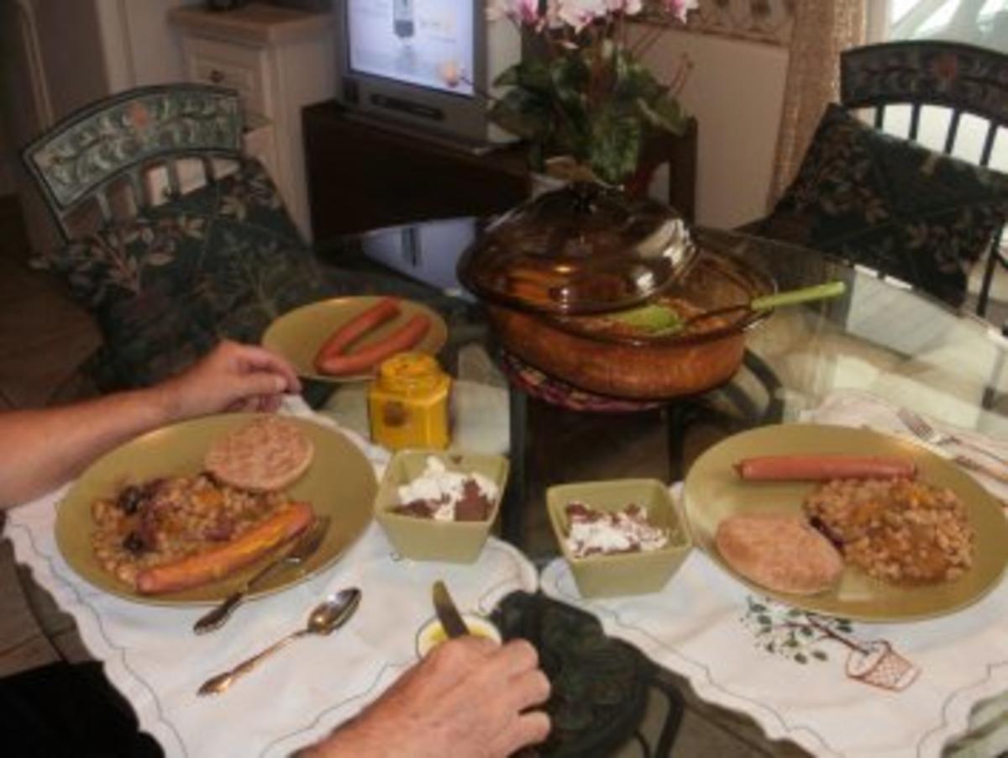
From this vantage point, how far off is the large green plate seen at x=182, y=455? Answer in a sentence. That's 1.7 m.
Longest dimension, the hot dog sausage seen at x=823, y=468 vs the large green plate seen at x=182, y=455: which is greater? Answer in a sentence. I think the large green plate.
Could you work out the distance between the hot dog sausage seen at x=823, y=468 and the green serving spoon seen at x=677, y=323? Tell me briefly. roughly 0.2 m
